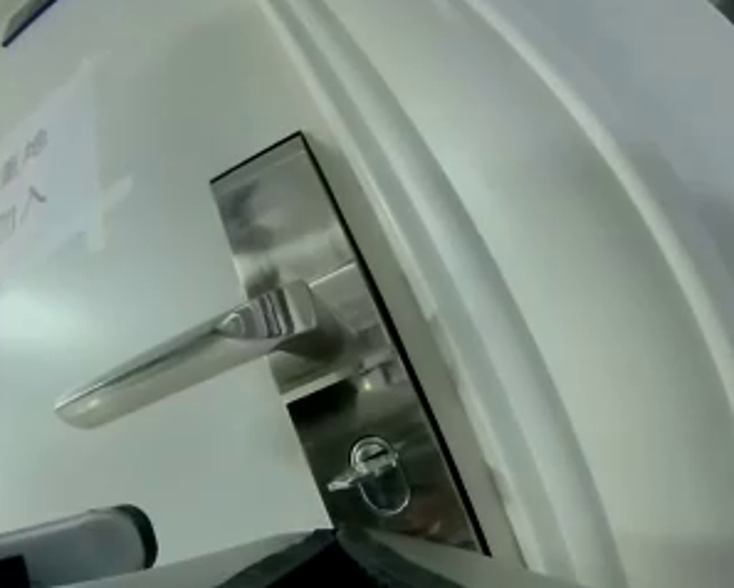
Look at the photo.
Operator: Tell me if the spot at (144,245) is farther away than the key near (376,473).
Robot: Yes
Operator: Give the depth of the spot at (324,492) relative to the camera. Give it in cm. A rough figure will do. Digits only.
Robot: 16
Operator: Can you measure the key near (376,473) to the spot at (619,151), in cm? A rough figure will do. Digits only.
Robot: 17
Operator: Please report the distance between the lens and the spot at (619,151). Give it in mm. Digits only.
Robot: 137
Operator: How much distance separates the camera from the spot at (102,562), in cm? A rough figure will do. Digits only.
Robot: 7
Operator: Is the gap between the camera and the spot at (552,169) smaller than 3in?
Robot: No
